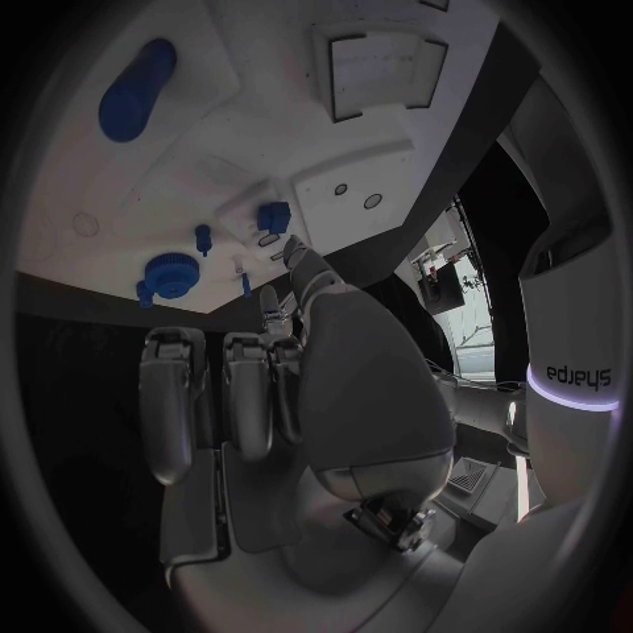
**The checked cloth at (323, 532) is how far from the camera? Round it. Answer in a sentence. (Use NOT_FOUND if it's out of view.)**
NOT_FOUND

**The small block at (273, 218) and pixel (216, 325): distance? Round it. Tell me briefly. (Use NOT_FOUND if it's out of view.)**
36 cm

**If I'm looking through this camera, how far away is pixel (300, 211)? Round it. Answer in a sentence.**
Pixel (300, 211) sits about 16 cm away.

